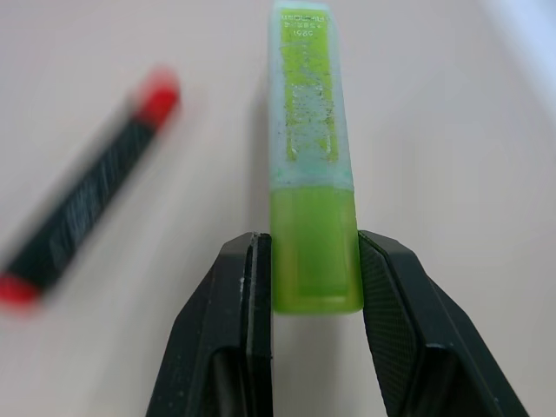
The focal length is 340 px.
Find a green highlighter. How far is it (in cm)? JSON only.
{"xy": [314, 225], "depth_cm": 9.1}
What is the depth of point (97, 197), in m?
0.134
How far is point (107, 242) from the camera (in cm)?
13.9
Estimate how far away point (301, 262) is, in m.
0.087
